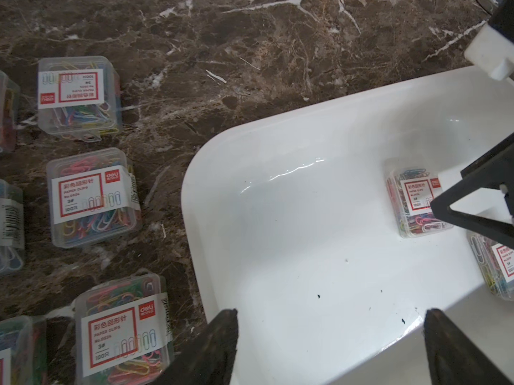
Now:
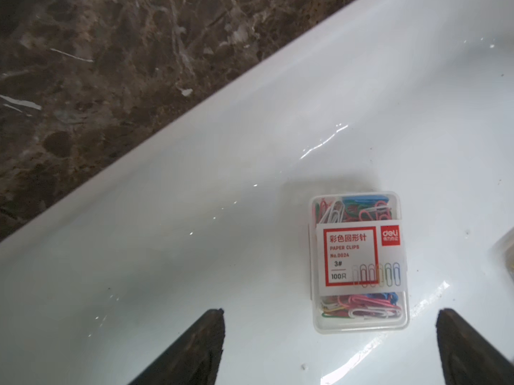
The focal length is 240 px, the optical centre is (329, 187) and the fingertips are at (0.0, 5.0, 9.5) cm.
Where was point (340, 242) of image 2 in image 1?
[413, 188]
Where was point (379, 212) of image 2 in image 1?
[424, 174]
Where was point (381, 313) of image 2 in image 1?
[438, 226]
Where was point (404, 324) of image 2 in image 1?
[446, 232]
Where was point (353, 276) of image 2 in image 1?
[424, 204]
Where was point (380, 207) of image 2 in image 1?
[424, 172]
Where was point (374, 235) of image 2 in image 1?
[428, 183]
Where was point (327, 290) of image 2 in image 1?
[413, 212]
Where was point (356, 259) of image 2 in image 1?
[423, 195]
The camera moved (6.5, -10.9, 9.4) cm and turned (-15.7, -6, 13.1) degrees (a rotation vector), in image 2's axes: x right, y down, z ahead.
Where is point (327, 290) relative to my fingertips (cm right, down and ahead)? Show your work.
Same point in image 1: (413, 212)
Lens distortion: small
Corrected for the turn = (413, 212) rotated by (15.7, 6, -13.1) degrees = (440, 122)
Parallax in y = 122 - 290 = -168 px
Pixels from centre = 122 - 187 = -65 px
Depth = (focal length * move down - pixels from centre * move ahead) / parallax = (240 * (-10.9) - (-65) * 9.4) / (-168) = (-2616 - (-611)) / (-168) = -2005 / (-168) = 11.9 cm
Right of the camera: about -0.1 cm
Down from the camera: about 4.8 cm
Offset = (right, down, depth) - fingertips = (-0.1, 4.8, 11.9) - (0.0, 5.0, 9.5) = (-0.1, -0.2, 2.4) cm
Between the fingers? no
